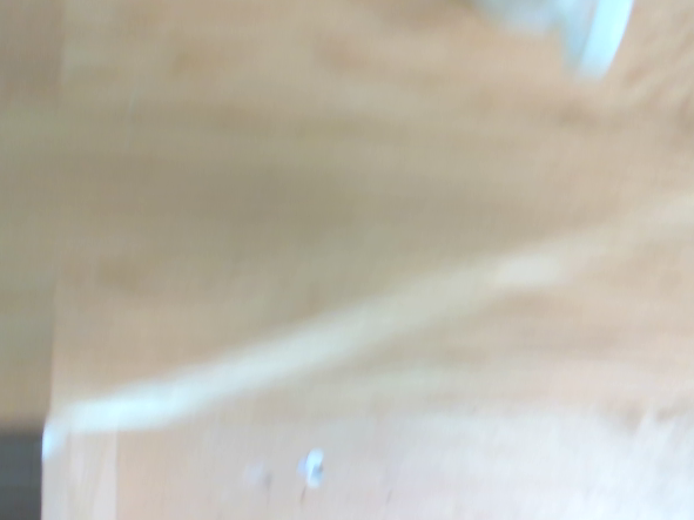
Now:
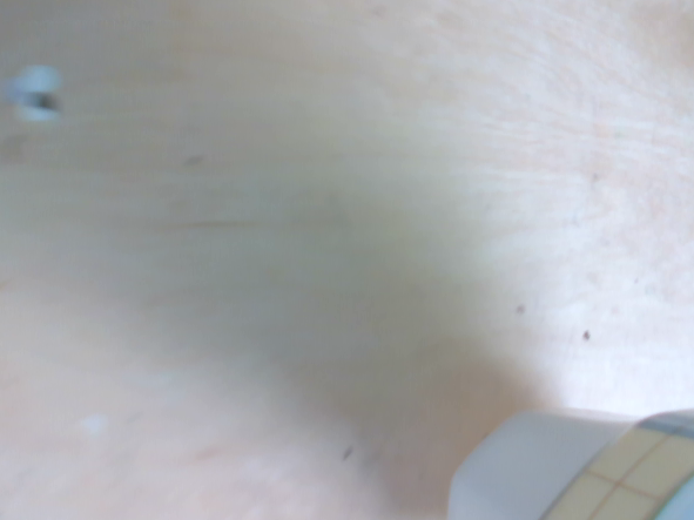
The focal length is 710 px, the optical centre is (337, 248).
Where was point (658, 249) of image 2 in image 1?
[635, 513]
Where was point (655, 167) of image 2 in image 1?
[629, 472]
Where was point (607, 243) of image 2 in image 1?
[609, 515]
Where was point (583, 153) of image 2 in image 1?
[593, 473]
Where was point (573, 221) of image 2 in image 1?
[592, 507]
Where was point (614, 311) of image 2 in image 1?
out of view
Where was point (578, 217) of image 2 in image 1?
[594, 505]
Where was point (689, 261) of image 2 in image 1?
[651, 517]
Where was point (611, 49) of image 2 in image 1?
[602, 422]
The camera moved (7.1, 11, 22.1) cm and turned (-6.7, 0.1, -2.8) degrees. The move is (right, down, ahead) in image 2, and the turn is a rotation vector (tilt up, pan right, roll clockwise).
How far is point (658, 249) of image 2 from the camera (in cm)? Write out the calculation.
In image 1: (635, 513)
Lens distortion: small
Corrected for the turn = (635, 513) rotated by (6.7, -0.1, 2.8) degrees = (612, 435)
Parallax in y = 435 - 249 = 186 px
Pixels from centre = 435 - 248 = 187 px
Depth = (focal length * move down - pixels from centre * move ahead) / parallax = (710 * 11 - 187 * 22.1) / 186 = (7810 - 4132.7) / 186 = 3677.3 / 186 = 19.8 cm
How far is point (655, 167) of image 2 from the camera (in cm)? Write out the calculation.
In image 1: (629, 472)
Lens distortion: small
Corrected for the turn = (629, 472) rotated by (6.7, -0.1, 2.8) degrees = (610, 397)
Parallax in y = 397 - 167 = 230 px
Pixels from centre = 397 - 248 = 149 px
Depth = (focal length * move down - pixels from centre * move ahead) / parallax = (710 * 11 - 149 * 22.1) / 230 = (7810 - 3292.9) / 230 = 4517.1 / 230 = 19.6 cm
